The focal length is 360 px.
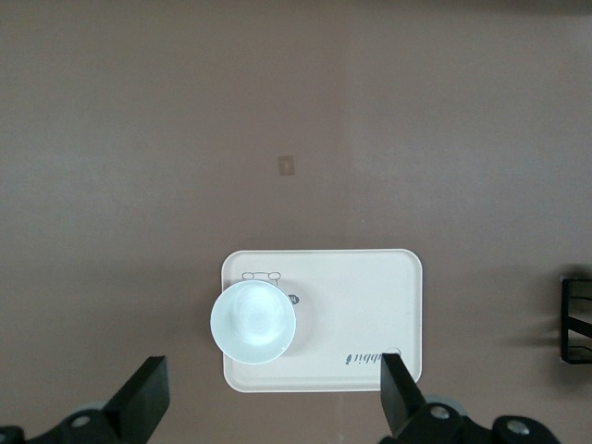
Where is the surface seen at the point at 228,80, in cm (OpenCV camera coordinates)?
(-10.7, -22.3, 54.5)

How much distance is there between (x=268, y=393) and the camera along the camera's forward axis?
0.560m

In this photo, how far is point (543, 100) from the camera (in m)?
0.546

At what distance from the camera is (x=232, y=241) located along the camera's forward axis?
0.553 m

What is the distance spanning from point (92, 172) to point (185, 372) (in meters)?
0.343

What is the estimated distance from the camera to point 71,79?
0.545 metres

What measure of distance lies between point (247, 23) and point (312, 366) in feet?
1.762

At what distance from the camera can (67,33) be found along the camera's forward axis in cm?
54.3

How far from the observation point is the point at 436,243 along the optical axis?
1.816 ft

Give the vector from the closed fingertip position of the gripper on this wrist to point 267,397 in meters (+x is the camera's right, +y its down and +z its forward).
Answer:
(-0.039, 0.207, 0.396)

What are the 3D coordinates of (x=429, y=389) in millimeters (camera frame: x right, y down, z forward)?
(206, 258, 560)

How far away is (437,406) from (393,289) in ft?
1.513

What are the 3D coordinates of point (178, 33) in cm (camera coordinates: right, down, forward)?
(-18.5, -29.4, 54.3)

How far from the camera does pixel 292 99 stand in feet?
1.792

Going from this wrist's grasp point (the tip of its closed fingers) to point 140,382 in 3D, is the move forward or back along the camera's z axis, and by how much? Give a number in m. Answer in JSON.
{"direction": "back", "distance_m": 0.038}

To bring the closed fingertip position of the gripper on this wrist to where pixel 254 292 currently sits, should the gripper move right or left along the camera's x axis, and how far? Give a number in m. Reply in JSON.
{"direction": "left", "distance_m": 0.055}

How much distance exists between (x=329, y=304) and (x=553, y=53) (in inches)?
20.31

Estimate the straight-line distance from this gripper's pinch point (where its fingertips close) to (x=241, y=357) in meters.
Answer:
0.369

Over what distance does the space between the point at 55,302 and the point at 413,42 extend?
686 mm

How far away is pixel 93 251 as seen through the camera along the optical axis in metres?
0.554

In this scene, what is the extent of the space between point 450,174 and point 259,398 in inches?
18.05

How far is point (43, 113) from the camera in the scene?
54.7 cm
